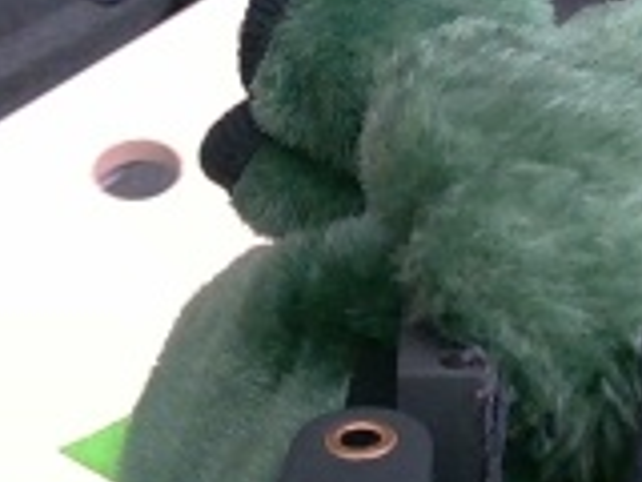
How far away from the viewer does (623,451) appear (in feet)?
0.267

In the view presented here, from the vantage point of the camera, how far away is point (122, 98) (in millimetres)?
558

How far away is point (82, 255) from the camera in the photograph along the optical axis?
479mm

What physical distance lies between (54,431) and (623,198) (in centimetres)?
37.1

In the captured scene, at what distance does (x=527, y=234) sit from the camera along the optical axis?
86mm

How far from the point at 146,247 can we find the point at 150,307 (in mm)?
39

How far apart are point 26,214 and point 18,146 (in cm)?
5.3

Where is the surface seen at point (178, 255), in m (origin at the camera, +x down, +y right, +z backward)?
(0.008, -0.073, -0.480)

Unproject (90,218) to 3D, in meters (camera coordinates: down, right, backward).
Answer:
(-0.012, -0.121, -0.495)

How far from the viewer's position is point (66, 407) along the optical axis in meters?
0.421

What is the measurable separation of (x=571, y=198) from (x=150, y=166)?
46.5cm

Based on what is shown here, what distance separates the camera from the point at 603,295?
0.082 m

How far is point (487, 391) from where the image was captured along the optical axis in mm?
80

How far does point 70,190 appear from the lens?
19.99 inches

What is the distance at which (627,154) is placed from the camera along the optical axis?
8.7 centimetres

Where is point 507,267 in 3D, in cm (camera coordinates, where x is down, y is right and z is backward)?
(0.3, 1.9, -8.5)
